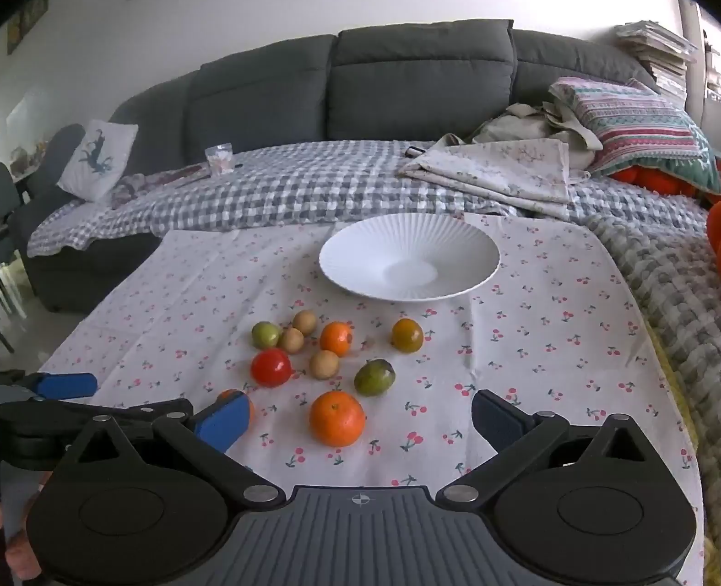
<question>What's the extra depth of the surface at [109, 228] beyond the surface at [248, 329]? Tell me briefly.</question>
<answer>Roughly 358 millimetres.</answer>
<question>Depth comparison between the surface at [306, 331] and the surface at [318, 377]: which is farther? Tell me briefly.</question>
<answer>I think the surface at [306, 331].</answer>
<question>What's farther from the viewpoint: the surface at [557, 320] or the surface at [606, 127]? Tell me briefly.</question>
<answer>My answer is the surface at [606, 127].</answer>
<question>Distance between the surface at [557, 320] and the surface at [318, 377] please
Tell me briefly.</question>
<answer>Somewhere around 246 millimetres.</answer>
